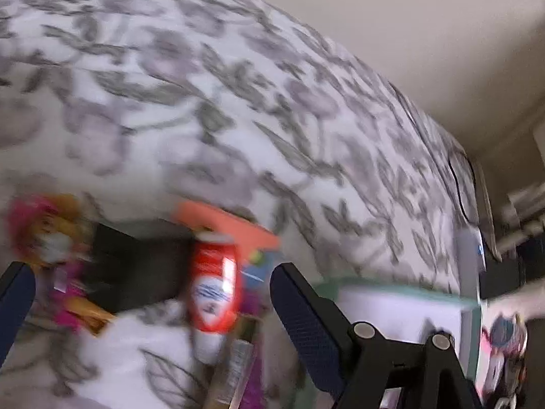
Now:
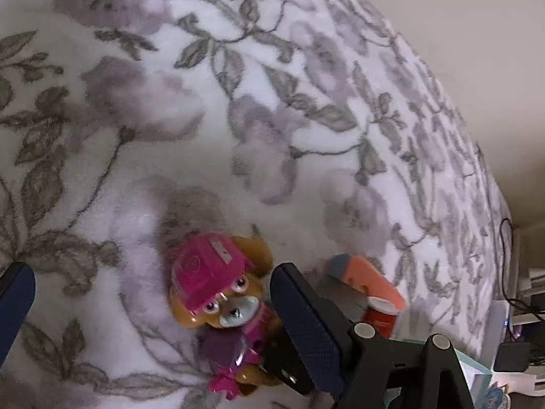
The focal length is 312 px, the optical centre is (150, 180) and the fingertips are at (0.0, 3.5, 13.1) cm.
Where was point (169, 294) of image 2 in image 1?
[16, 250]
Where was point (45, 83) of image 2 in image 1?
out of view
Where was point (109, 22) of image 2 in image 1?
out of view
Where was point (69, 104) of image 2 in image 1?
out of view
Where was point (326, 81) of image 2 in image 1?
[164, 67]
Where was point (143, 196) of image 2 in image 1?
out of view
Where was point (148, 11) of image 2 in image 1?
[6, 57]
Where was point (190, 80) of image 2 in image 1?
[33, 99]
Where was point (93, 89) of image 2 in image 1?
out of view
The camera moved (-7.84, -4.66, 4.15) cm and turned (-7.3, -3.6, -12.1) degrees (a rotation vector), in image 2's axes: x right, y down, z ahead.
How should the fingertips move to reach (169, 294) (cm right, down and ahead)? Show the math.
Same point in image 1: (16, 250)
Lens distortion: too large to triangulate
Estimated depth ≈ 13.3 cm
Right of the camera ≈ 0.8 cm
Down from the camera ≈ 5.1 cm
Offset = (right, down, depth) - fingertips = (0.8, 5.1, 13.3) - (0.0, 3.5, 13.1) = (0.8, 1.6, 0.2) cm
Between the fingers? maybe
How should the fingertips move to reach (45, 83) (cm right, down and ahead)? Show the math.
Same point in image 1: out of view, so can't triangulate
Estimated depth ≈ 14.8 cm
Right of the camera ≈ -5.4 cm
Down from the camera ≈ -5.0 cm
Offset = (right, down, depth) - fingertips = (-5.4, -5.0, 14.8) - (0.0, 3.5, 13.1) = (-5.4, -8.5, 1.7) cm
Between the fingers? no
